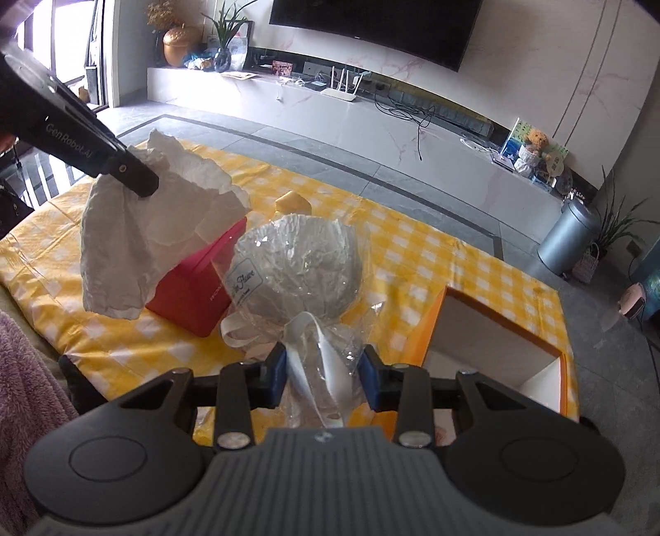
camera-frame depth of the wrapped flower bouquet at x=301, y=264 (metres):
0.126
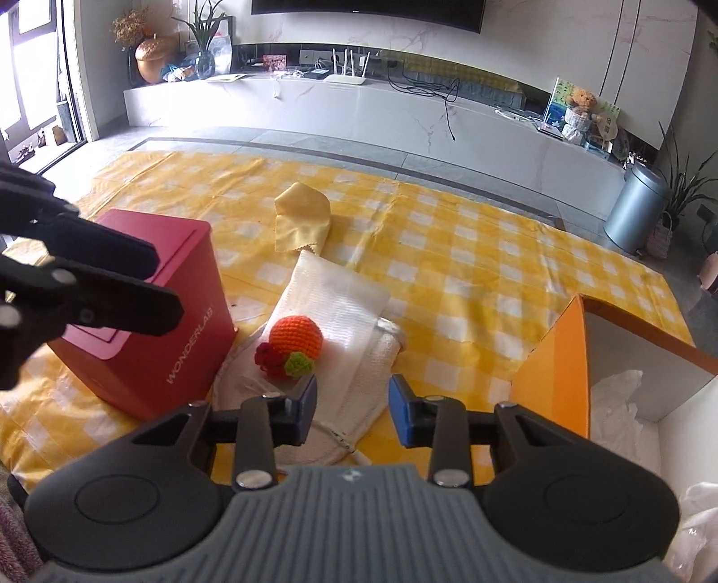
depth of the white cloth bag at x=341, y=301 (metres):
0.286
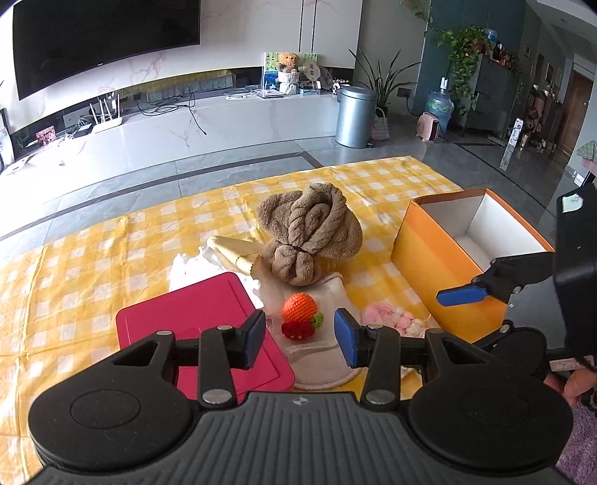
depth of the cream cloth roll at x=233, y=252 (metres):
0.335
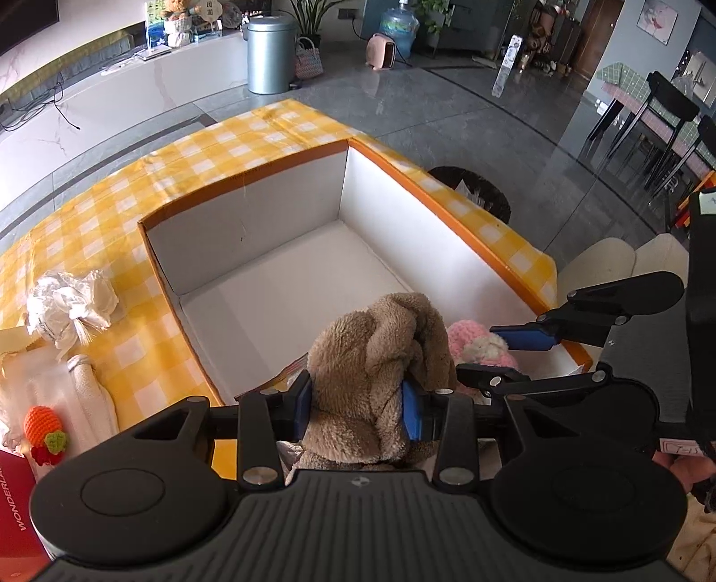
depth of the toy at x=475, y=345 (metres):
0.211
